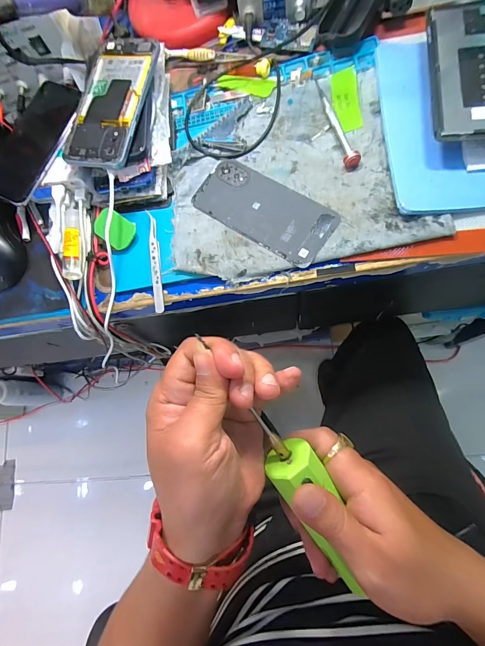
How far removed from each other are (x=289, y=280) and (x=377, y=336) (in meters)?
0.301

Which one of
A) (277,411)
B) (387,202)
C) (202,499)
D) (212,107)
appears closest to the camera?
(202,499)

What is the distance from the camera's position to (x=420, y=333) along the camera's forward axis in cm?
80.8

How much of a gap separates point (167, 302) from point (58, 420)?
1253 mm

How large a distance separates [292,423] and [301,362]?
203 mm

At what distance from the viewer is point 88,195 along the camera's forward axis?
0.411m

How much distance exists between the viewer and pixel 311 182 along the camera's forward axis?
14.96 inches

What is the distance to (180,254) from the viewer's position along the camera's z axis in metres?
0.385

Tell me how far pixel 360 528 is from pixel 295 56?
19.88 inches

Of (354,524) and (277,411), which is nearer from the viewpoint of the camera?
(354,524)

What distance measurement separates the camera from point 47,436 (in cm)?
132.4

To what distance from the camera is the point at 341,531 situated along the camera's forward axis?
18.7cm

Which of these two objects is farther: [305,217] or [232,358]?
[305,217]

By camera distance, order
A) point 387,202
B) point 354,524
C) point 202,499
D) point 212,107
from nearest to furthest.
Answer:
point 202,499, point 354,524, point 387,202, point 212,107

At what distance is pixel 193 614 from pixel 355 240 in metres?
0.354

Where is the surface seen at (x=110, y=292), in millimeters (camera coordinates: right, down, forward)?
(-156, -35, 395)

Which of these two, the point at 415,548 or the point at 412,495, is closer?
the point at 415,548

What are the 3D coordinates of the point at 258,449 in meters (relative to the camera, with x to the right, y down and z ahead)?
(0.011, 0.085, 0.220)

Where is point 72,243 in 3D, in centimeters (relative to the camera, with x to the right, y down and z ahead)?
(-19.8, -9.2, 39.1)

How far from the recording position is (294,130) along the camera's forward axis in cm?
40.0

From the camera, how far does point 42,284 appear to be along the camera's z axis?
41.4 cm

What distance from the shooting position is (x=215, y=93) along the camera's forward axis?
0.426 metres

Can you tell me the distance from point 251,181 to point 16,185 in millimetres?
289
